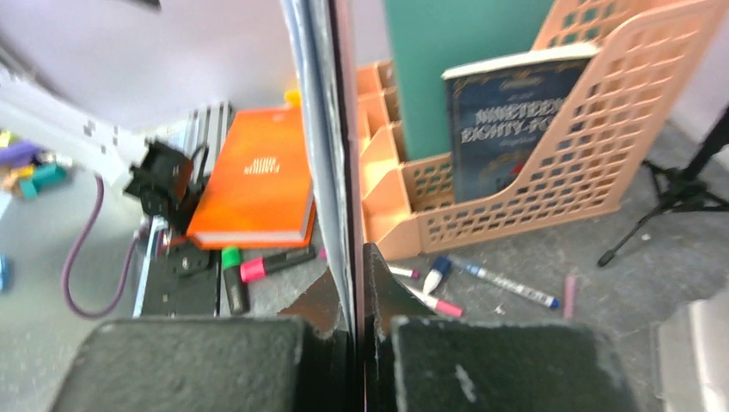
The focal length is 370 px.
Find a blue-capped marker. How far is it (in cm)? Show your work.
Pixel: (438, 270)
Opposite edges: (424, 292), (446, 258)
Size in the image = √((446 − 424)² + (292 − 258)²) = 40 px
Actual size ≈ 5.2 cm
Distance = focal length × actual size ÷ size in the image = 370 × 5.2 ÷ 40 = 48.1 cm
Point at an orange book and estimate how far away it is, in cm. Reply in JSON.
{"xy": [254, 214], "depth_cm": 53.5}
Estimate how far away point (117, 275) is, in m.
0.579
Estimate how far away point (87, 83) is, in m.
0.716
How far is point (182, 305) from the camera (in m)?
0.519
